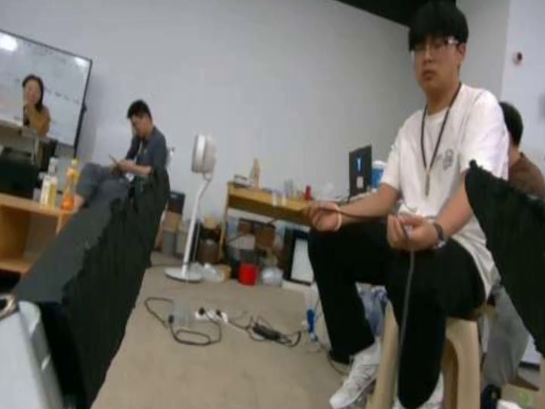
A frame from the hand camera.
> How far from the camera would you say the spot at x=228, y=293 is?
326 cm
> How far from the camera would you say the spot at x=377, y=229 is?
134 cm
> How far from the camera would you say the spot at x=173, y=259 is?
414 cm
> How far from the camera would you say the spot at x=142, y=83 is?
499 cm
> How far from the camera would you say the spot at x=189, y=85 is?
506 cm
